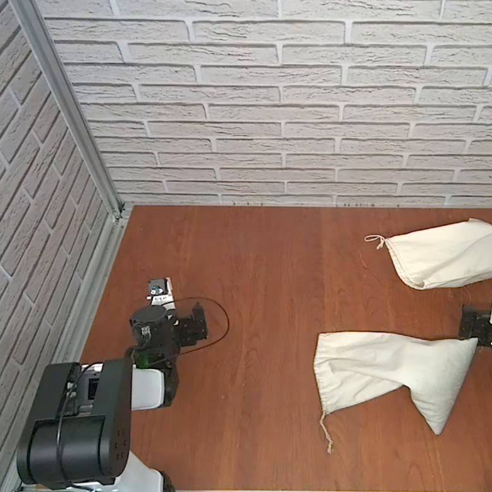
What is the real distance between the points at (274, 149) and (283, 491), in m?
0.751
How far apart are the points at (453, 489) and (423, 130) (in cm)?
76.1
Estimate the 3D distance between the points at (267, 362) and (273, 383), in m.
0.047
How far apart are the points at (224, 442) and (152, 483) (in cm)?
21.9
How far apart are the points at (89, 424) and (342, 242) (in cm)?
78.8
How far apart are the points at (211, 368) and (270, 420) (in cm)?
16.6
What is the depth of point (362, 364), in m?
0.884
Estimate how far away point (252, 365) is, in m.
0.949
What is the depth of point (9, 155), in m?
0.823
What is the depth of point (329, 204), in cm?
126.2
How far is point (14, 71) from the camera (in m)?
0.842
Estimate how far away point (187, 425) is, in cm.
86.0
